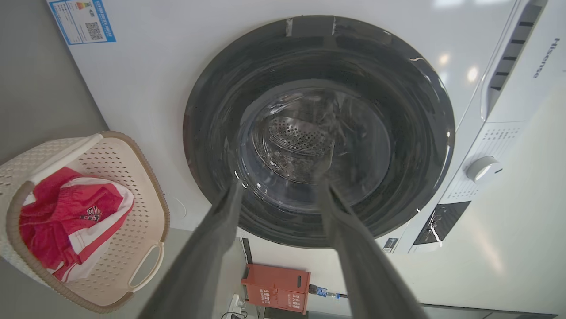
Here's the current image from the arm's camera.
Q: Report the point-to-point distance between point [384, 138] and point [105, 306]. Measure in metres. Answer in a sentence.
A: The Euclidean distance from point [384, 138] to point [105, 306] measures 0.621 metres.
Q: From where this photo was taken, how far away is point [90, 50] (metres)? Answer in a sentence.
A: The distance between the lens and point [90, 50] is 0.373 metres.
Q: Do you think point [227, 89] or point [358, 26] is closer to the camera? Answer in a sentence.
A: The nearer to the camera, of point [227, 89] and point [358, 26], is point [358, 26].
